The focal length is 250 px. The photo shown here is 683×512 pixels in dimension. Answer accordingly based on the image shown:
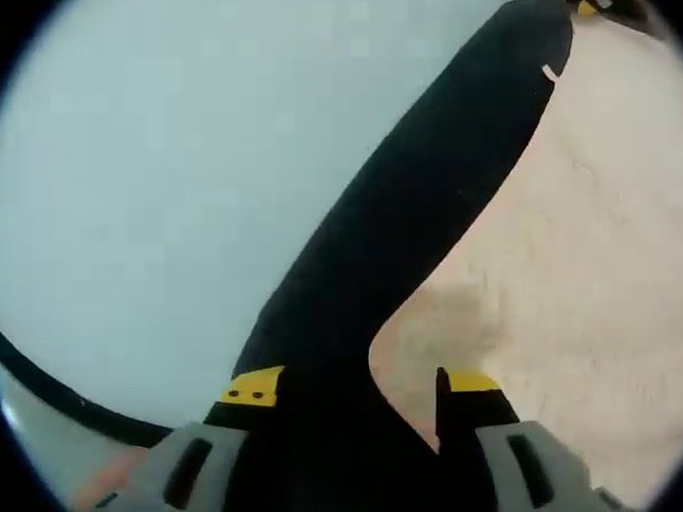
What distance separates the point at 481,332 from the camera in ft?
0.424

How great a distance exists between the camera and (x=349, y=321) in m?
0.210

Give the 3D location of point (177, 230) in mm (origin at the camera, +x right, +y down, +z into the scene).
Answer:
(-203, -32, 254)

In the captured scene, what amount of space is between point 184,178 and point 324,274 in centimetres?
20.3

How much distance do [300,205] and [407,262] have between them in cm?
18.3

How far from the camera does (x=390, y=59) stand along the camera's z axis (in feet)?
0.947

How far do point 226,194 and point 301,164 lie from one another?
104mm

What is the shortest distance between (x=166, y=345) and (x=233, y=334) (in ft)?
0.375

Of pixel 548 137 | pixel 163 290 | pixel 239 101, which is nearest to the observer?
pixel 548 137

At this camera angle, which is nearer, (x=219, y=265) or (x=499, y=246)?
(x=499, y=246)

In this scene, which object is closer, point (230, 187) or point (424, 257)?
point (424, 257)

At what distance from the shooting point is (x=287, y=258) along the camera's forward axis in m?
0.343

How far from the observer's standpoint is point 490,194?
16.4cm

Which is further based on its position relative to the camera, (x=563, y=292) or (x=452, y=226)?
(x=452, y=226)

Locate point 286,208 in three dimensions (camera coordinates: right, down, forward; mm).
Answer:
(-73, -62, 316)

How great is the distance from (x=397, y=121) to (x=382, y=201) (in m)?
0.181

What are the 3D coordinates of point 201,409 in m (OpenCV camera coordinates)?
(-0.278, 0.292, 0.352)

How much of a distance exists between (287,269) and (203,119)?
0.235m

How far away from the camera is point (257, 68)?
22.2cm

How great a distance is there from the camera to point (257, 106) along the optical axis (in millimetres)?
245

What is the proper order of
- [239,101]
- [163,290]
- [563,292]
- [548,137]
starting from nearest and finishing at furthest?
1. [563,292]
2. [548,137]
3. [239,101]
4. [163,290]

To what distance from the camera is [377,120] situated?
12.80 inches

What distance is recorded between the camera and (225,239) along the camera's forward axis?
29.0 centimetres
